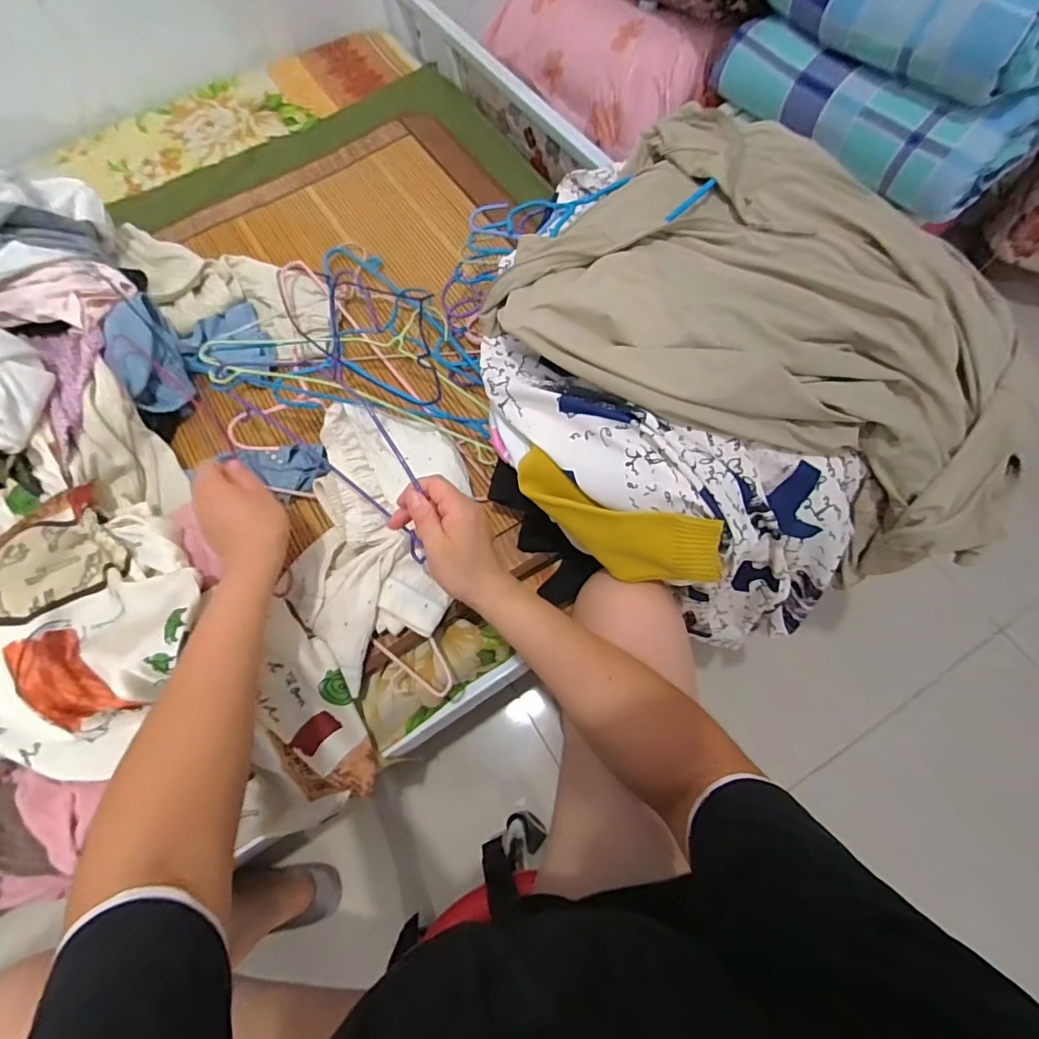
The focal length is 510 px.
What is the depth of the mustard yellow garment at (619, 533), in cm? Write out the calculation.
Edges: (519, 489), (721, 571)
Real span ~ 20.4 cm
Span in pixels = sqrt((721 - 519)**2 + (571 - 489)**2) = 218 px
Distance = focal length * real span / span in pixels = 510 * 20.4 / 218 = 47.7 cm
